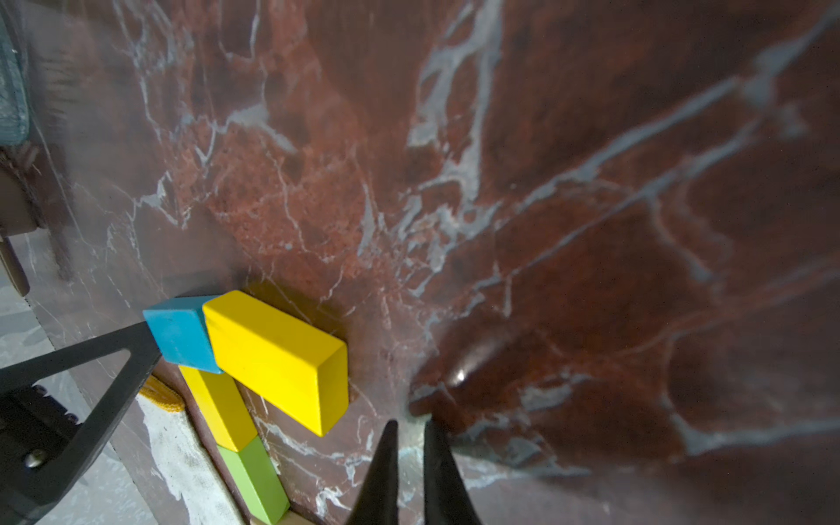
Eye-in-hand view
In the wrist camera image, what side-to-side and up-down translation aligns the tool tip with the yellow block at x=273, y=358? No need to be exact. Answer: left 5 cm and up 2 cm
